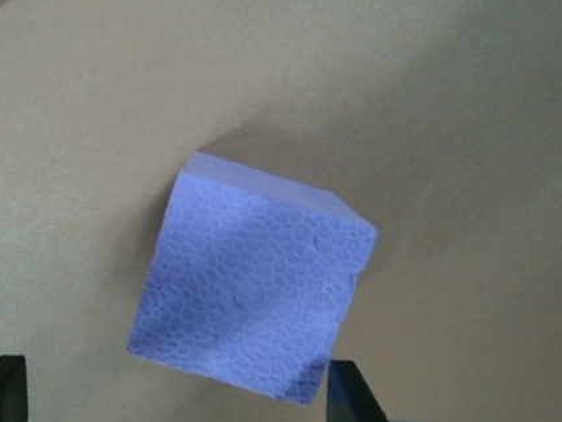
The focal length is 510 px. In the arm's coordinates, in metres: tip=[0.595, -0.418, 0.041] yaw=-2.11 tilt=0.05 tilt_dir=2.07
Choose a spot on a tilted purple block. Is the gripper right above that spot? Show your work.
Tilted purple block: pixel (252, 277)
Going straight down, the gripper lands at: (188, 326)
Error right in the image: about 0.024 m
Error up in the image: about 0.040 m
Image right, in the arm's axes = (cos(yaw), sin(yaw)) = (cos(-2.11), sin(-2.11)) = (-0.513, -0.858)
Image up, in the arm's axes = (-sin(yaw), cos(yaw)) = (0.858, -0.513)
Move = error right * image right + error up * image up = 0.024 * (-0.513, -0.858) + 0.040 * (0.858, -0.513) = (0.022, -0.041) m
Goal = tip + move = (0.595, -0.418) + (0.022, -0.041) = (0.617, -0.459) m
Length of the move = sqrt(0.022^2 + (-0.041)^2) = 0.047 m
Lined up (within 0.02 m)? 0.047 >= 0.02, so no
